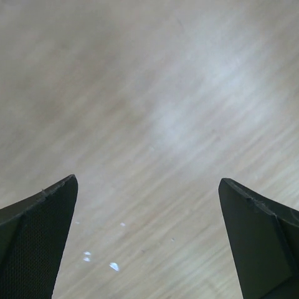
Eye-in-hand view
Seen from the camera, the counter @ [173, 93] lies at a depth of 28.7cm.
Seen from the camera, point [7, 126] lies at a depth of 27.5cm.
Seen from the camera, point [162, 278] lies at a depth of 36.9cm.
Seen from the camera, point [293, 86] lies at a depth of 30.3cm.
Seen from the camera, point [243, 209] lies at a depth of 11.0cm.
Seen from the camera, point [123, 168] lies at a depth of 30.7cm.
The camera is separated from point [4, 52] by 25.3cm.
